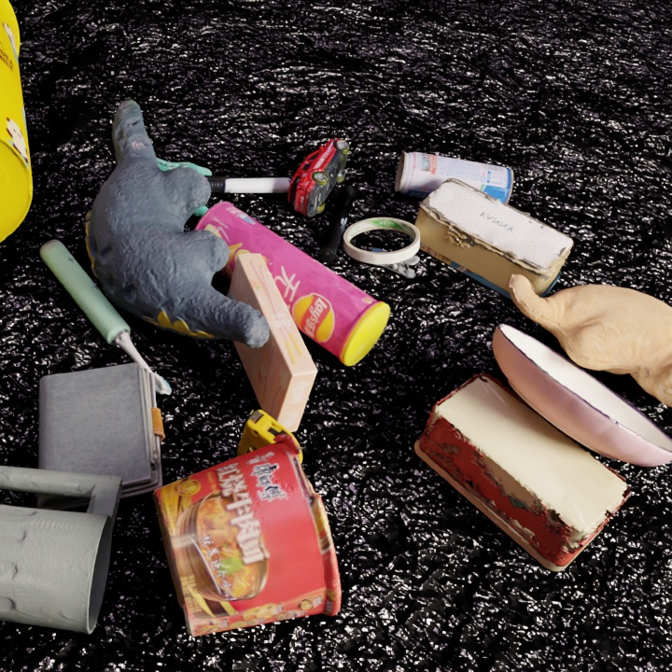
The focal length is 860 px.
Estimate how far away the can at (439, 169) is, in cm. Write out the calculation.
Opposite edges: (396, 172), (512, 188)
Physical size ≈ 14.3 cm
Size in pixels = √((512 − 396)² + (188 − 172)²) = 117 px
Depth = focal length × physical size / size in pixels = 860 × 14.3 / 117 = 105.1 cm
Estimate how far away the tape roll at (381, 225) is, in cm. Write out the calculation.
Opposite edges: (342, 241), (420, 241)
Physical size ≈ 8.8 cm
Size in pixels = 420 − 342 = 78 px
Depth = focal length × physical size / size in pixels = 860 × 8.8 / 78 = 97.0 cm
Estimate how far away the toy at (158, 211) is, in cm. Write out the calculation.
Opposite edges: (122, 102), (224, 339)
Physical size ≈ 25.6 cm
Size in pixels = √((224 − 122)² + (339 − 102)²) = 258 px
Depth = focal length × physical size / size in pixels = 860 × 25.6 / 258 = 85.3 cm
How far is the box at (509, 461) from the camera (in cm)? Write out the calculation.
Opposite edges: (439, 400), (597, 534)
Physical size ≈ 18.0 cm
Size in pixels = √((597 − 439)² + (534 − 400)²) = 207 px
Depth = focal length × physical size / size in pixels = 860 × 18.0 / 207 = 74.8 cm
